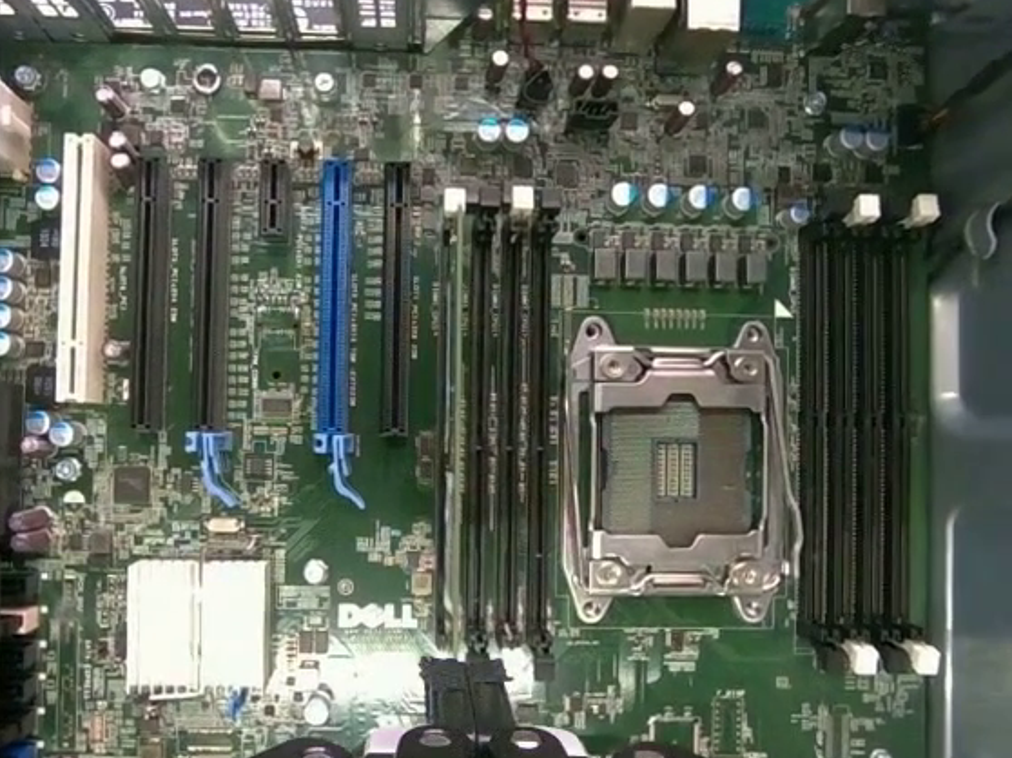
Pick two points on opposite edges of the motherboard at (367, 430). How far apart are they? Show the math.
Actual size ≈ 30.9 cm
Edges: (25, 435), (921, 424)
Apparent size = √((921 − 25)² + (435 − 424)²) = 896 px
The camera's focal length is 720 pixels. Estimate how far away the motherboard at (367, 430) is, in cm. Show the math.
Distance from the camera = focal length × actual size / apparent size = 720 × 30.9 / 896 = 24.8 cm
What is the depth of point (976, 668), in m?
0.232
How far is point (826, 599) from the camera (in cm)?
24.7
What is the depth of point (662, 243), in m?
0.248
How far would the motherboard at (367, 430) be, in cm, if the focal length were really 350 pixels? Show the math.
Distance from the camera = focal length × actual size / apparent size = 350 × 30.9 / 896 = 12.1 cm
